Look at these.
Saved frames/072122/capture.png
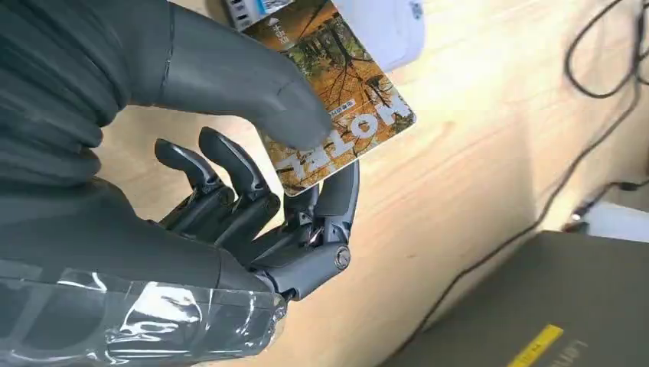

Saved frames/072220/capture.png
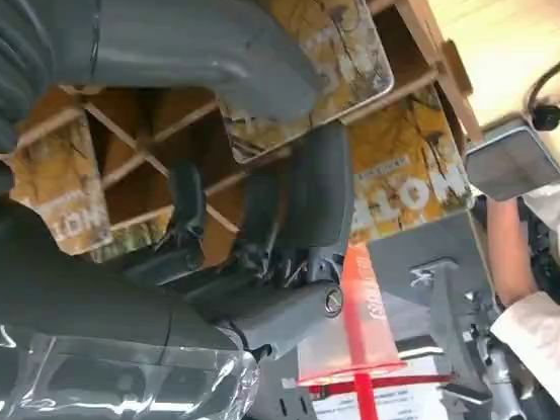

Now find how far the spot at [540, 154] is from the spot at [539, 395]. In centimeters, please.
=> 151.9
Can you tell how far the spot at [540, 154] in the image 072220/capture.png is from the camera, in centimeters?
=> 40.7
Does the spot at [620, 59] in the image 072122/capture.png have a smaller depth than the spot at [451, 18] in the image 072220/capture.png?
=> Nope.
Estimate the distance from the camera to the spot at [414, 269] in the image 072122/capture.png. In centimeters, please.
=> 34.2
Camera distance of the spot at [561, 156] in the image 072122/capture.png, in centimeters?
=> 42.1
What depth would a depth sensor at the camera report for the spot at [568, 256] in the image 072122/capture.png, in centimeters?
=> 36.3
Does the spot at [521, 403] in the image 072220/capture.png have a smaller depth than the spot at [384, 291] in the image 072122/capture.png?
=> Nope.
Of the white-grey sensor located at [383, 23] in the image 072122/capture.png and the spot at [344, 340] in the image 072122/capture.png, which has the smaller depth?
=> white-grey sensor located at [383, 23] in the image 072122/capture.png
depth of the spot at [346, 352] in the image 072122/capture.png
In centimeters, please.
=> 33.4
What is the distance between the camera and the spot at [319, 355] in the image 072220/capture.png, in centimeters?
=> 33.2
